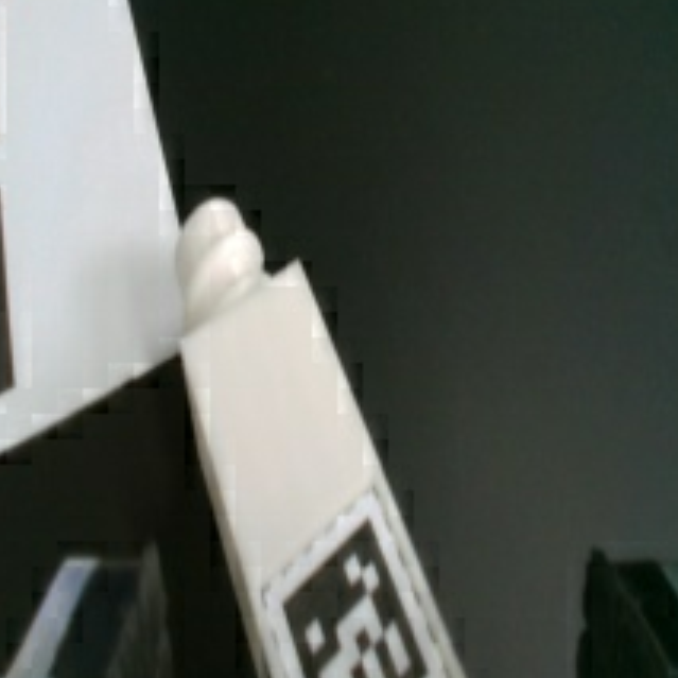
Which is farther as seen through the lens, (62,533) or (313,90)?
(313,90)

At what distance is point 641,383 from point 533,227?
1.73 inches

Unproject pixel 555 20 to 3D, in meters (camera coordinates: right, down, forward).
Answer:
(0.095, -0.078, 0.220)

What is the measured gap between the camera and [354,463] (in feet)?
0.343

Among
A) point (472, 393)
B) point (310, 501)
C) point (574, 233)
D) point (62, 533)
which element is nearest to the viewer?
point (310, 501)

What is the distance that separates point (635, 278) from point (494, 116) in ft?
0.196

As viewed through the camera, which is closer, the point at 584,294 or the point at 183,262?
the point at 183,262

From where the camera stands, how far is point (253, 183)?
0.572 ft

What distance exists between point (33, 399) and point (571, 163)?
0.602 feet

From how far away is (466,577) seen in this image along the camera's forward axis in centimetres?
12.9

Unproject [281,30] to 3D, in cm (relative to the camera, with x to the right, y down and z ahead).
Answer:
(-2.3, -7.1, 20.6)

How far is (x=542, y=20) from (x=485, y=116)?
0.165ft

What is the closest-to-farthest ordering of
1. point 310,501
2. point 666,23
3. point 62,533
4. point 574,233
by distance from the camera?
point 310,501 → point 62,533 → point 574,233 → point 666,23

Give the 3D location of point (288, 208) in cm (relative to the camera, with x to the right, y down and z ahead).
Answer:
(-1.7, -2.5, 17.1)

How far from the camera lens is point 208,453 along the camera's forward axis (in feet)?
0.351

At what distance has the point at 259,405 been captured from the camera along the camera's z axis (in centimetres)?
10.8

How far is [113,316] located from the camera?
15.1 centimetres

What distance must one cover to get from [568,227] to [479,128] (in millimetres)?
39

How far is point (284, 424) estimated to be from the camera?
0.107m

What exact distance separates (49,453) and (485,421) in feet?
0.393

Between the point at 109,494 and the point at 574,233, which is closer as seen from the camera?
the point at 109,494

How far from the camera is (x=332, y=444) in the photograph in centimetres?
10.6

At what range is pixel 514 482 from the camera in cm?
14.0
